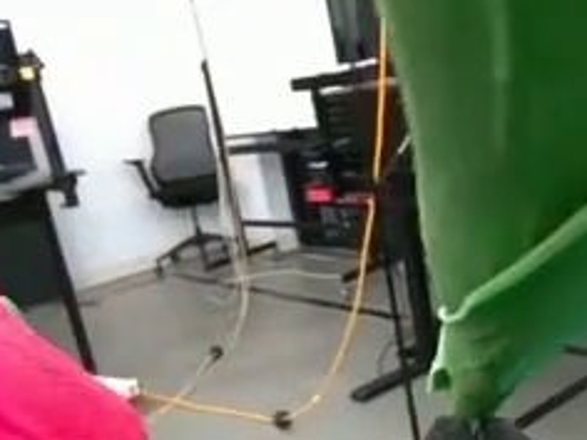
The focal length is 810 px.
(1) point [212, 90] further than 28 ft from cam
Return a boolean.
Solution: False
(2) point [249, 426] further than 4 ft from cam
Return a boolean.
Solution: True
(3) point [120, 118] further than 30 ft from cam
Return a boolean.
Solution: False
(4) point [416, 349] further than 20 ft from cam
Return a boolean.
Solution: False
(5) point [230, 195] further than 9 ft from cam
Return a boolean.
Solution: True
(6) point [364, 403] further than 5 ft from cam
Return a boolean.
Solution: True
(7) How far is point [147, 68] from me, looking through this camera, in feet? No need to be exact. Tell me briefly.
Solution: The depth is 17 ft.
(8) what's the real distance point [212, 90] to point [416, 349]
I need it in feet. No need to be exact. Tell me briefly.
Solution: I'd say 8 ft.
